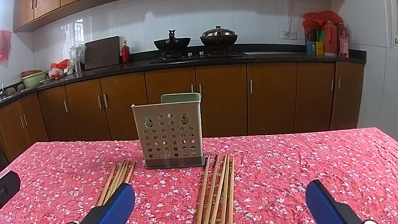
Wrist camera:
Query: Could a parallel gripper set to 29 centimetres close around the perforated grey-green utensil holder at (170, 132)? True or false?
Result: True
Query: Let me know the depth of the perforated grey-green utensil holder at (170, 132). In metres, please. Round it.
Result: Around 0.39 metres
